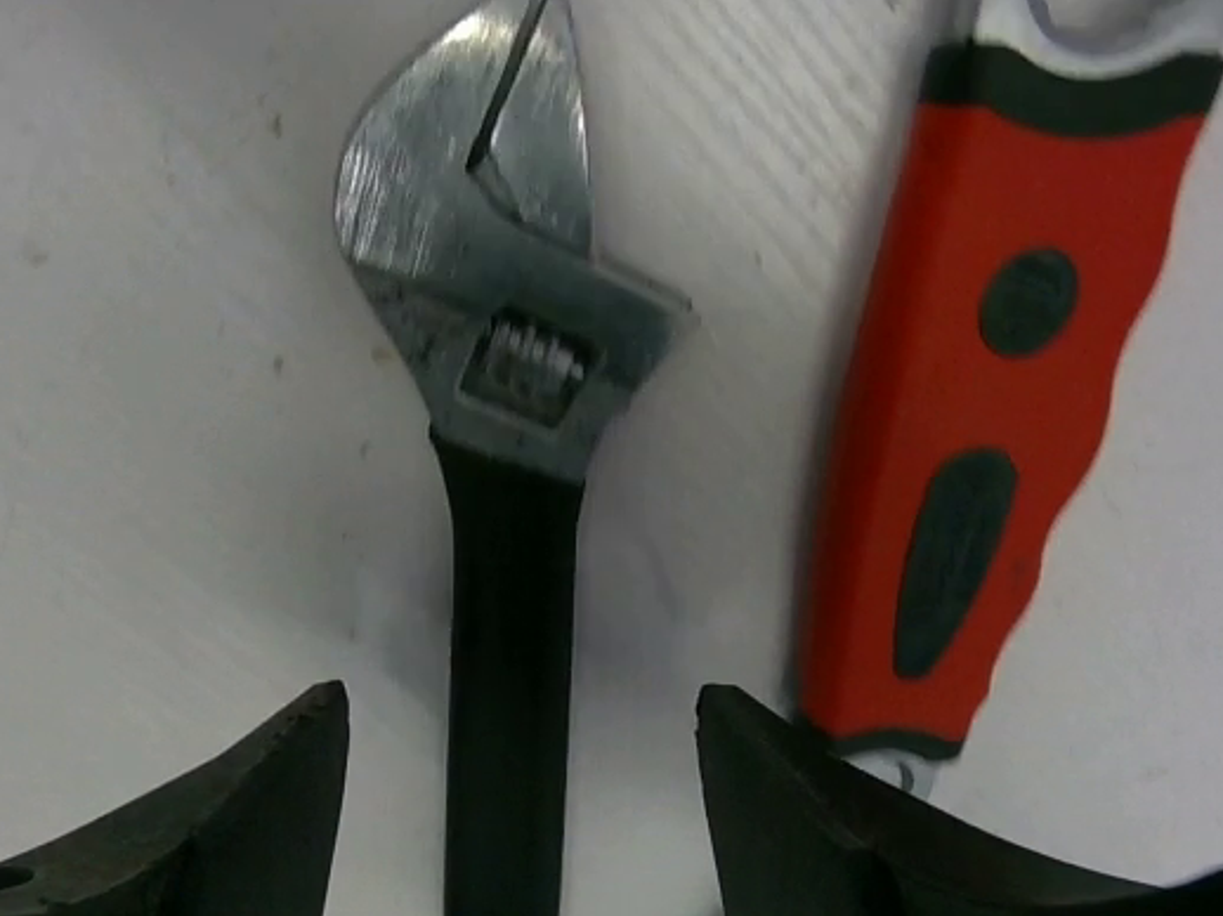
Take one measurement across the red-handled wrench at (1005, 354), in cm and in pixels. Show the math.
Actual size ≈ 3.5 cm
Edge pixels: (864, 310), (1114, 389)
Apparent size = sqrt((1114 - 864)^2 + (389 - 310)^2) = 262 px
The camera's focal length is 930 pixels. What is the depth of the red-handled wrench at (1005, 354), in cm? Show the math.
Distance from the camera = focal length * actual size / apparent size = 930 * 3.5 / 262 = 12.4 cm
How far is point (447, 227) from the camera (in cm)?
11.4
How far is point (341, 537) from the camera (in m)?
0.149
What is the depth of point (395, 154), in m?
0.110
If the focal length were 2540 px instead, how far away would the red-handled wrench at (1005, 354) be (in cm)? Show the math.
Distance from the camera = focal length * actual size / apparent size = 2540 * 3.5 / 262 = 33.9 cm
